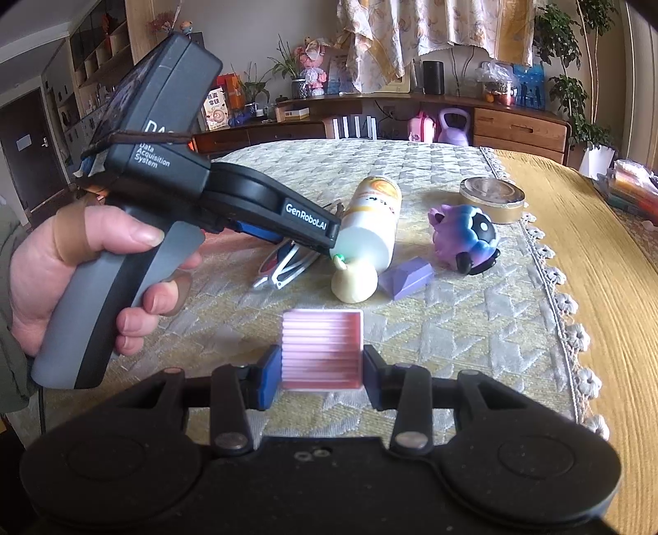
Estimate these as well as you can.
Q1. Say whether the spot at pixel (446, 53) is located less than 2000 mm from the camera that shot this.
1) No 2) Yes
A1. 2) Yes

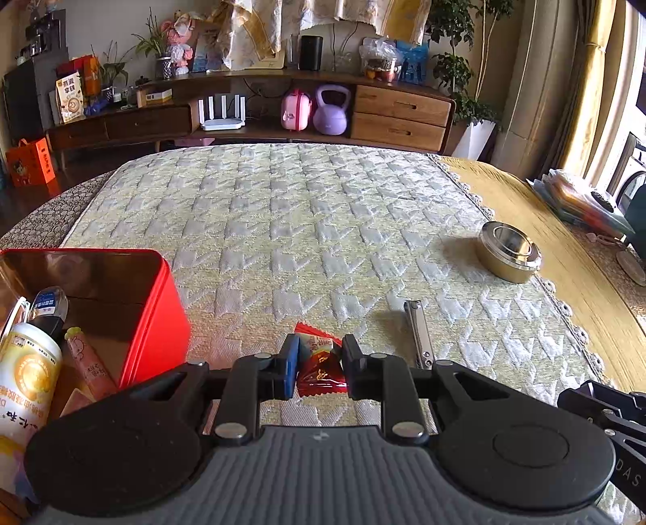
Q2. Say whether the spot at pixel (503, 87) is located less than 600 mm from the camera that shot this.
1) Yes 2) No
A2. 2) No

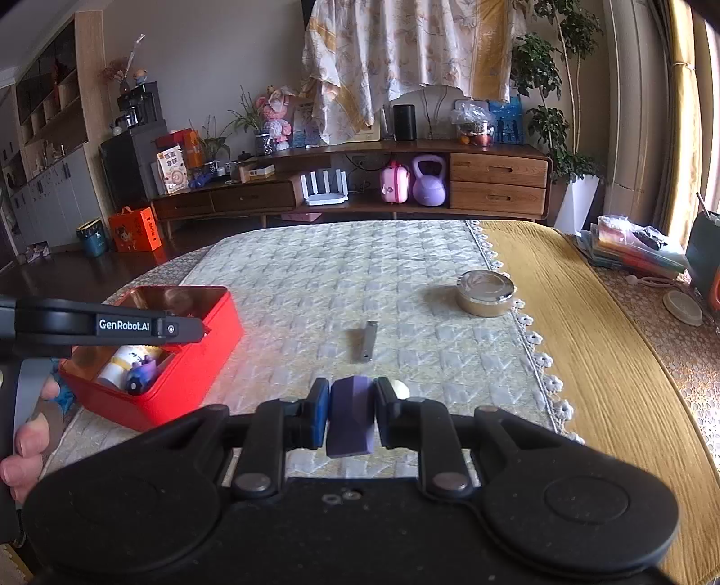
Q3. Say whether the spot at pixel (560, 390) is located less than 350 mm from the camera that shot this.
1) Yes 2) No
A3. 1) Yes

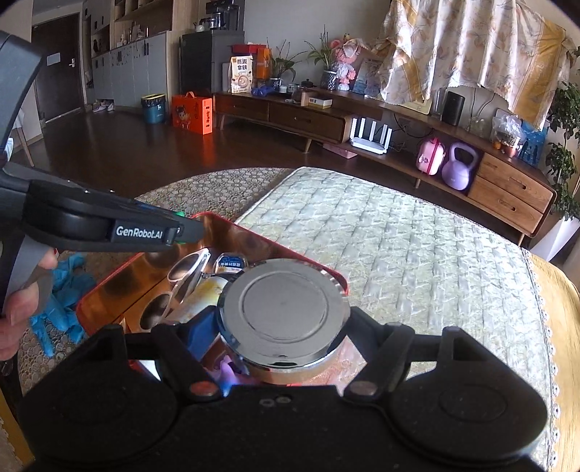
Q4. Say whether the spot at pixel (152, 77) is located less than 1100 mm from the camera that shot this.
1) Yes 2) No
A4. 2) No

